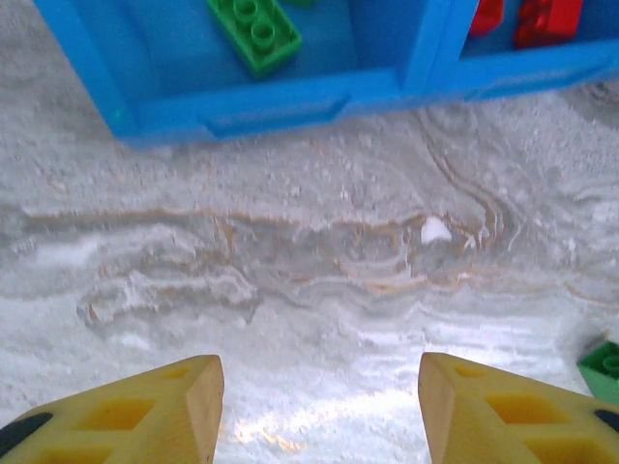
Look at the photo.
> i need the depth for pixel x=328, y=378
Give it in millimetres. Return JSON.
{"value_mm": 244}
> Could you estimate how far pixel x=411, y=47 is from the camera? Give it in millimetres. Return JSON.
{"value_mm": 170}
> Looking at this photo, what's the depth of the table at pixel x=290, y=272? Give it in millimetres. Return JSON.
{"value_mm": 240}
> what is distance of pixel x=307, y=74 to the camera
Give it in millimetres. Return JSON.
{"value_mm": 235}
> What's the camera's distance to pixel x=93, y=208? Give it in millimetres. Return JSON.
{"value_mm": 222}
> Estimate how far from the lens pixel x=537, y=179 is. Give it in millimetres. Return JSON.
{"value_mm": 264}
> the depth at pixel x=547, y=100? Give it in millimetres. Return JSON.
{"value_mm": 264}
